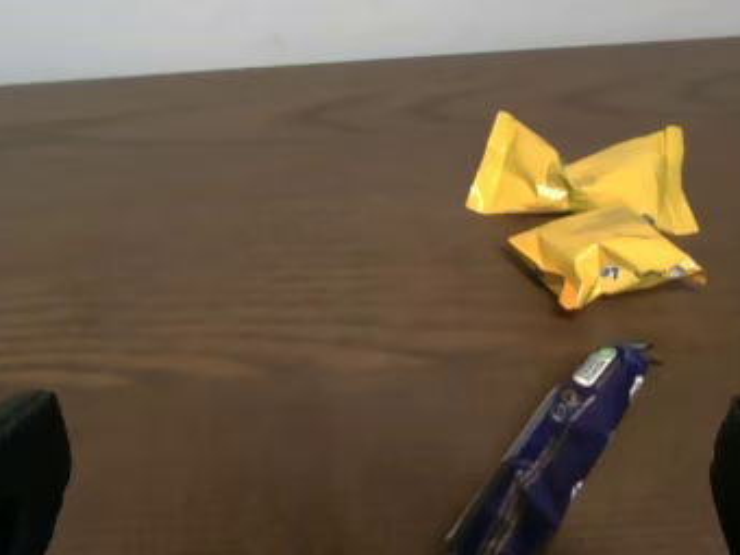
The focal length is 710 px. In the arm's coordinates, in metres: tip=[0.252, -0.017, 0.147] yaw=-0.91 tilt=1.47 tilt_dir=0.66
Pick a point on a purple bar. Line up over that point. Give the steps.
Purple bar: pixel (553, 464)
Where the gripper would land: below the picture
Offset right in the picture ≈ 0.053 m
Offset up in the picture ≈ 0.084 m
Picture right, in the arm's axes = (cos(yaw), sin(yaw)) = (cos(-0.91), sin(-0.91)) = (0.614, -0.790)
Picture up, in the arm's axes = (-sin(yaw), cos(yaw)) = (0.790, 0.614)
Move = offset right × picture right + offset up × picture up = 0.053 × (0.614, -0.790) + 0.084 × (0.790, 0.614) = (0.099, 0.010) m
Goal = tip + move = (0.252, -0.017) + (0.099, 0.010) = (0.351, -0.007) m
Distance to move = √(0.099² + 0.010²) = 0.100 m
Lined up already (within 0.02 m)? 0.100 ≥ 0.02, so no
